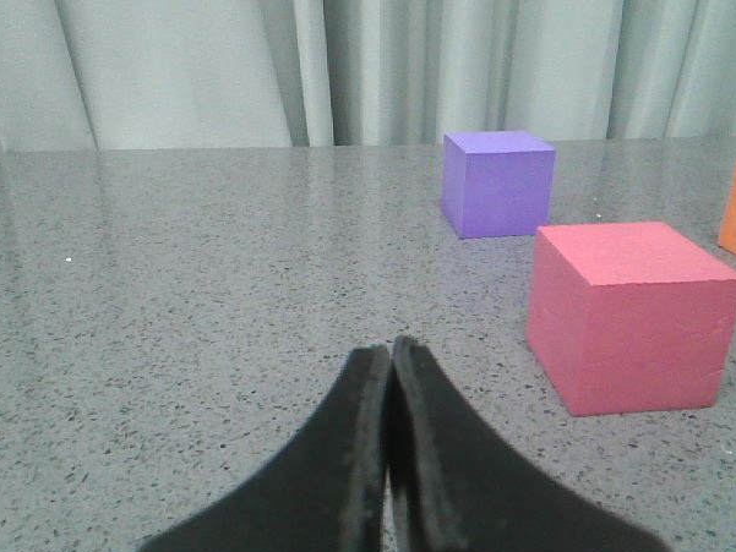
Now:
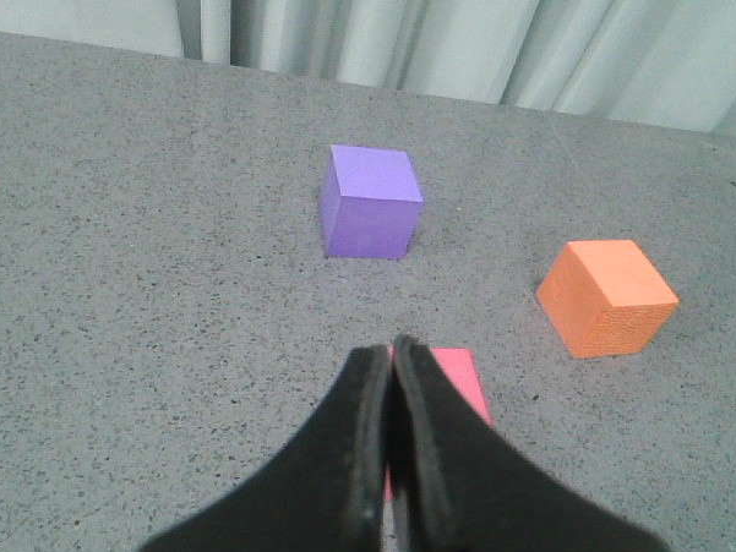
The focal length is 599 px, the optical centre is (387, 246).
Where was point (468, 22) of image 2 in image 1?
[554, 63]
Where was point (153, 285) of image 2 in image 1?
[286, 269]
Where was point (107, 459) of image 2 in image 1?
[252, 392]
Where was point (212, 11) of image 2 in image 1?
[314, 97]
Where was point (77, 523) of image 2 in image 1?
[222, 446]
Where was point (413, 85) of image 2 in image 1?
hidden
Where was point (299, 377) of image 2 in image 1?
[459, 319]
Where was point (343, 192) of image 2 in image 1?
[467, 151]
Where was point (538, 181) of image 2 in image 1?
[675, 176]
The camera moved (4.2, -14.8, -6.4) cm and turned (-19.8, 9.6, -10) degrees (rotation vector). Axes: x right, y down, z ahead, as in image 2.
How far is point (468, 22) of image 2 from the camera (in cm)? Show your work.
Match in image 1: (554, 63)
Lens distortion: small
Without the rotation = (554, 63) rotated by (19.8, -9.6, 10) degrees = (522, -157)
Shift in y = -157 − 22 = -179 px
Pixels from centre = -157 − 246 = -403 px
Depth = (focal length × move down − pixels from centre × move ahead) ÷ shift = (599 × (-14.8) − (-403) × (-6.4)) ÷ (-179) = (-8865.2 − 2579.2) ÷ (-179) = -11444.4 ÷ (-179) = 63.9 cm
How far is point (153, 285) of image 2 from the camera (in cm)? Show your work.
Match in image 1: (286, 269)
Lens distortion: small
Without the rotation = (286, 269) rotated by (19.8, -9.6, 10) degrees = (186, 23)
Shift in y = 23 − 285 = -262 px
Pixels from centre = 23 − 246 = -223 px
Depth = (focal length × move down − pixels from centre × move ahead) ÷ shift = (599 × (-14.8) − (-223) × (-6.4)) ÷ (-262) = (-8865.2 − 1427.2) ÷ (-262) = -10292.4 ÷ (-262) = 39.3 cm
